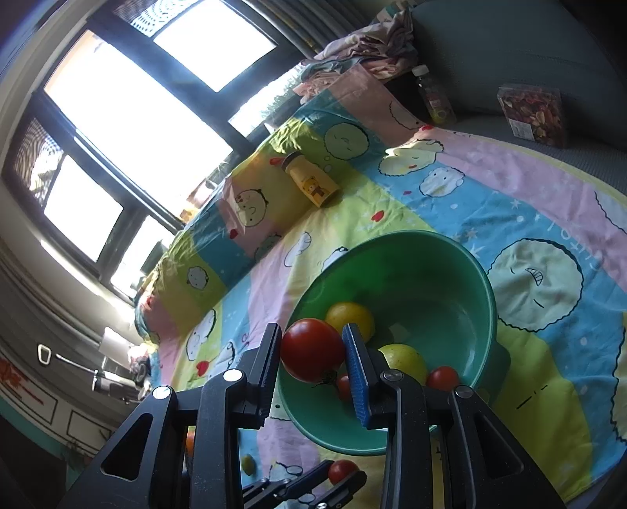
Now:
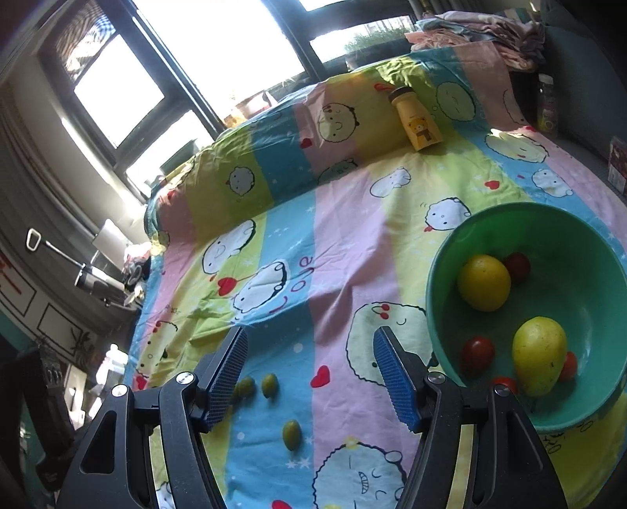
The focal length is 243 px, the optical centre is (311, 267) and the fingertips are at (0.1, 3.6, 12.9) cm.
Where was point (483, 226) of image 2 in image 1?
[336, 277]
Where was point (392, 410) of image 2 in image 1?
[298, 436]
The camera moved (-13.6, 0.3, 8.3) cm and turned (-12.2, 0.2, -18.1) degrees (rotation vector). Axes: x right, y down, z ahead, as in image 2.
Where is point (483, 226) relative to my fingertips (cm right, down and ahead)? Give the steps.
In image 1: (336, 277)
Lens distortion: too large to triangulate
Estimated depth ≈ 18.6 cm
Right of the camera ≈ 16.3 cm
Down from the camera ≈ -4.0 cm
Offset = (right, down, depth) - fingertips = (16.3, -4.0, 18.6) - (0.1, 3.6, 12.9) = (16.2, -7.6, 5.7) cm
Between the fingers? no
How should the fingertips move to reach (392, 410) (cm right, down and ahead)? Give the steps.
In image 1: (298, 436)
Lens distortion: too large to triangulate
Estimated depth ≈ 16.5 cm
Right of the camera ≈ 6.6 cm
Down from the camera ≈ 11.7 cm
Offset = (right, down, depth) - fingertips = (6.6, 11.7, 16.5) - (0.1, 3.6, 12.9) = (6.5, 8.1, 3.6) cm
Between the fingers? no
